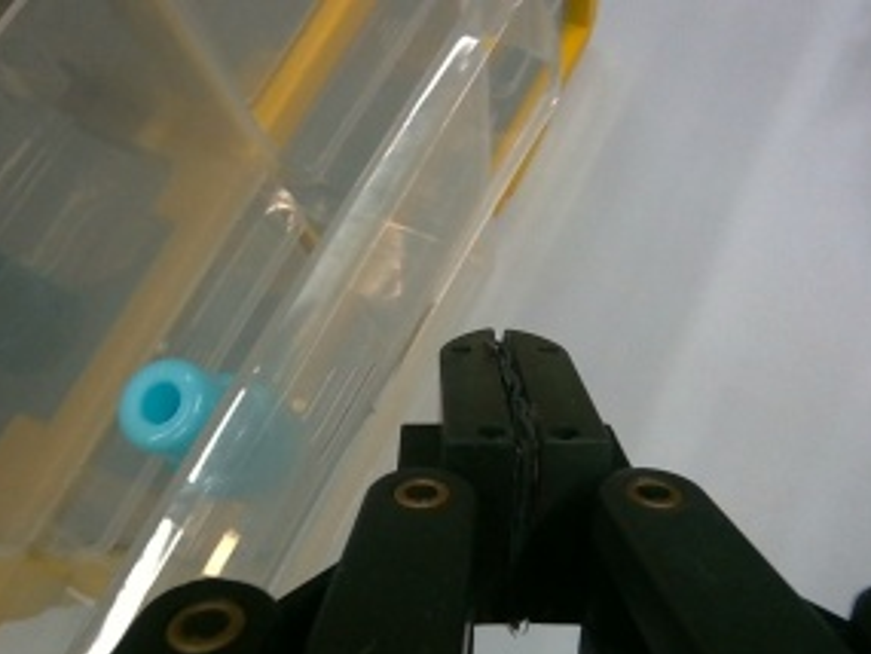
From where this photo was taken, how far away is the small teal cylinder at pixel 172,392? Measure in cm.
12.4 cm
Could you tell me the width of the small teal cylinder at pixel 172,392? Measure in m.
0.016 m
